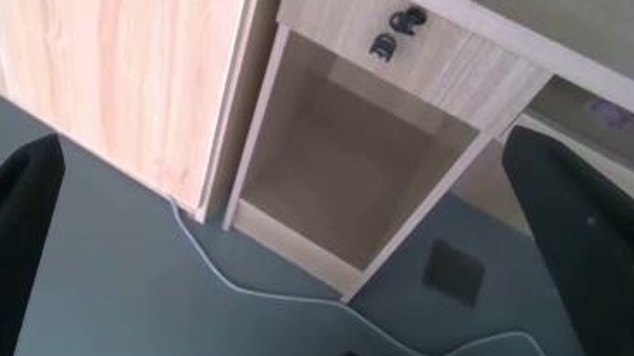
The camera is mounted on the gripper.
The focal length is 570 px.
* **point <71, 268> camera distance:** 973 millimetres
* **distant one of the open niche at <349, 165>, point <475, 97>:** The open niche at <349, 165>
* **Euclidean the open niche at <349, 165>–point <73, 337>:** 590 millimetres
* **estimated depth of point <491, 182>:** 1216 millimetres
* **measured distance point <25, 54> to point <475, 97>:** 710 millimetres
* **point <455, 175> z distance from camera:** 748 millimetres
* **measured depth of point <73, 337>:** 912 millimetres
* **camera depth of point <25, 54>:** 885 millimetres
